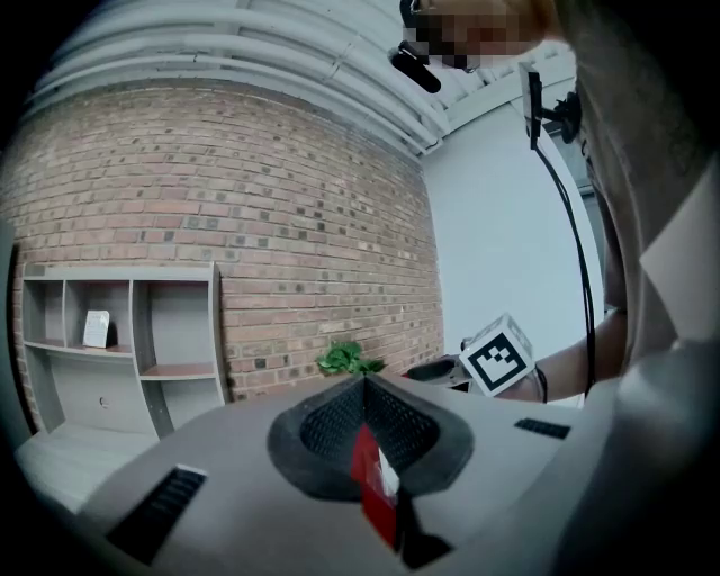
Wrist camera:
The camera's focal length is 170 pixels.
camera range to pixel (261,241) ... 61.3 cm
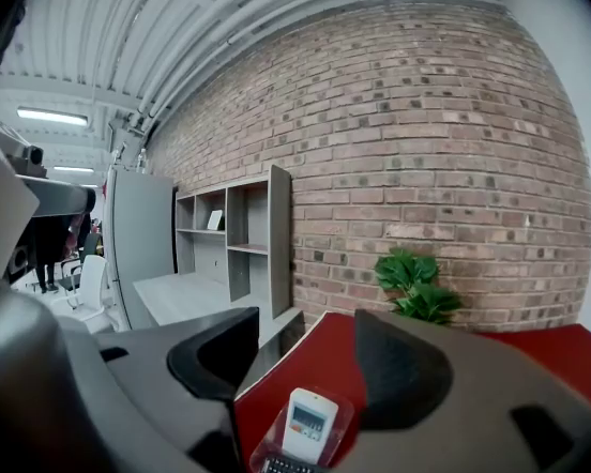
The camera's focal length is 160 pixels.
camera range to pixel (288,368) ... 34.6 cm
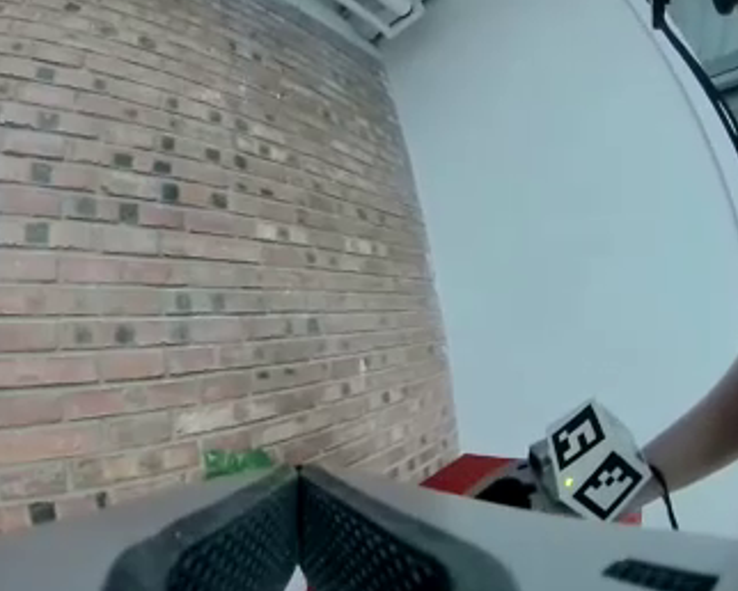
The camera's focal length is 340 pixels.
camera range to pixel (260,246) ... 78.6 cm
